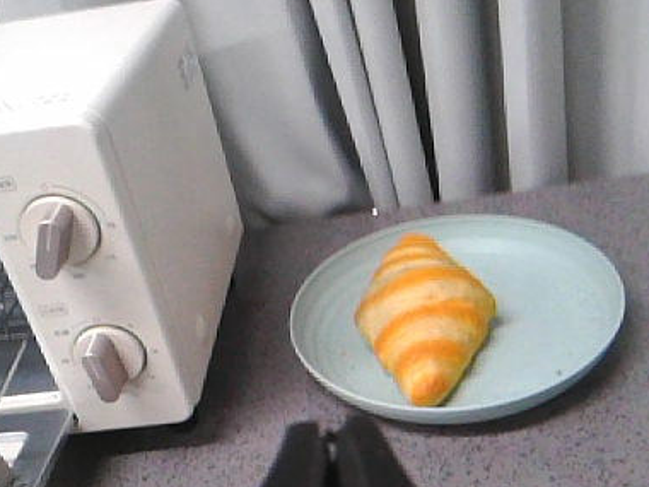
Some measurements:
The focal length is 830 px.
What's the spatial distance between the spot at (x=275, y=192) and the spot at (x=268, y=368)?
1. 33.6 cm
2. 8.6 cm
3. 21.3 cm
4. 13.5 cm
3. 21.3 cm
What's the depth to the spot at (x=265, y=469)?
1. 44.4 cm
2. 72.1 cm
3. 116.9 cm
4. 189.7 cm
1. 44.4 cm
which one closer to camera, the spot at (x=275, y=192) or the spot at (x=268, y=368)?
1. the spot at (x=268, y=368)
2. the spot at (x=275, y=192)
1. the spot at (x=268, y=368)
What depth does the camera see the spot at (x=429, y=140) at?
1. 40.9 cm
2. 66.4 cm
2. 66.4 cm
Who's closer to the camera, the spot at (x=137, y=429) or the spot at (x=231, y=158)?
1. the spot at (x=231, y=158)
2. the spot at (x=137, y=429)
2. the spot at (x=137, y=429)
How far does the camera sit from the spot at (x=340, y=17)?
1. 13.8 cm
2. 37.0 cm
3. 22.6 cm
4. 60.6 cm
4. 60.6 cm
